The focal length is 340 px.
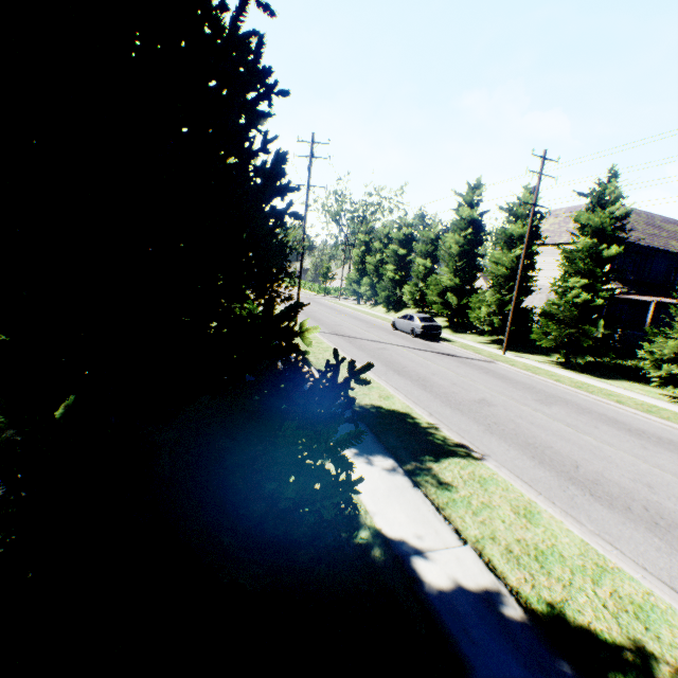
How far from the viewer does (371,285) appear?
44250 mm

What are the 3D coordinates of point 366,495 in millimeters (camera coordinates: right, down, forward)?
(451, 2609, 5660)

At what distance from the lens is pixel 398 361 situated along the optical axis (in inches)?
640

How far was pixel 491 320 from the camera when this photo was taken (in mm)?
24422

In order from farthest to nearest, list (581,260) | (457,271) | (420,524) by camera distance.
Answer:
(457,271)
(581,260)
(420,524)

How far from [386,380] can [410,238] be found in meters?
29.3

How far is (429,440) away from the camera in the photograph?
314 inches

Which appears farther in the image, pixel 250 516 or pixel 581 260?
pixel 581 260

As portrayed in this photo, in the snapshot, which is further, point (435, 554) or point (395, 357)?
point (395, 357)

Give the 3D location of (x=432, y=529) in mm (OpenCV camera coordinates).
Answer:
(1395, 2829, 5043)

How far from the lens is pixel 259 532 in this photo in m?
3.39

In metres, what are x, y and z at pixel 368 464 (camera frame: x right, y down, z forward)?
(0.57, 2.45, 6.62)

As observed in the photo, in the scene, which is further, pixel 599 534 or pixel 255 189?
pixel 599 534

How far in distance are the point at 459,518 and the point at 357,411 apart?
4208 mm

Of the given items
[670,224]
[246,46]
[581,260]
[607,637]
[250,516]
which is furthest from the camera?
[670,224]

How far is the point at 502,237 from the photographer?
77.9ft

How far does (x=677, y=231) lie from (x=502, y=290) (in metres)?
20.5

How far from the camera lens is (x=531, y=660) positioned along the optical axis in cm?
336

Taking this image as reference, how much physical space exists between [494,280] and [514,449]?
18.4 m

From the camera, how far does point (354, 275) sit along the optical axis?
49.9 metres

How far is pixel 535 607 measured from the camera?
394cm

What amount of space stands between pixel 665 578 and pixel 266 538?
5936 millimetres

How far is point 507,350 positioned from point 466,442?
58.1ft
